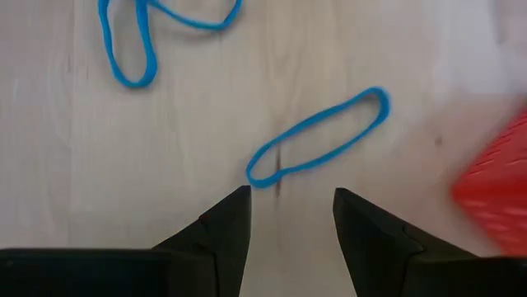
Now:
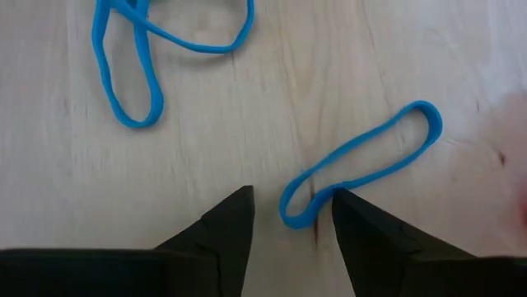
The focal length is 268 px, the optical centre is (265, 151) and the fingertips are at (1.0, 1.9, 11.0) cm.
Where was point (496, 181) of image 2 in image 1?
[431, 160]
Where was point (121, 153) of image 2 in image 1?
[117, 111]
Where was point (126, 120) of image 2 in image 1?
[122, 81]
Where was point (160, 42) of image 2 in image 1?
[158, 15]
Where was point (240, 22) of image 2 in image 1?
[231, 2]
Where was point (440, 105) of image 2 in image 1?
[392, 91]
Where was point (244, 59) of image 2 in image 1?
[231, 38]
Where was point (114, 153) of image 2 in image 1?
[110, 110]
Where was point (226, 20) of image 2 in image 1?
[219, 0]
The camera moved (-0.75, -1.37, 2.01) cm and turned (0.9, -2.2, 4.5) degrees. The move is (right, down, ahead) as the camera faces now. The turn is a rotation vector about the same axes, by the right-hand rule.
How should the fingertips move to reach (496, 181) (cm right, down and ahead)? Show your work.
Same point in image 1: (431, 160)
Lens distortion: small
With the camera's turn undone = (431, 160) rotated by (-0.9, 2.2, -4.5) degrees = (446, 151)
Disparity in x = 446 - 496 = -50 px
Pixels from centre = 446 - 265 = 181 px
Depth = (focal length * move right - pixels from centre * move ahead) / disparity = (268 * (-0.75) - 181 * 2.01) / (-50) = (-201 - 363.81) / (-50) = -564.81 / (-50) = 11.3 cm
Right of the camera: about 9.9 cm
Down from the camera: about 1.3 cm
Offset = (right, down, depth) - fingertips = (9.9, 1.3, 11.3) - (1.0, 1.9, 11.0) = (8.9, -0.6, 0.3) cm
Between the fingers? no
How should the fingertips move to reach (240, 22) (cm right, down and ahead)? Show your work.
Same point in image 1: (231, 2)
Lens distortion: small, but the point shifts too little to triangulate reliably
Depth: about 11.7 cm
Right of the camera = (x - centre x) * depth / focal length = (240 - 265) * 11.7 / 268 = -1.1 cm
Down from the camera = (y - centre y) * depth / focal length = (22 - 151) * 11.7 / 268 = -5.6 cm
Offset = (right, down, depth) - fingertips = (-1.1, -5.6, 11.7) - (1.0, 1.9, 11.0) = (-2.1, -7.5, 0.7) cm
Between the fingers? no
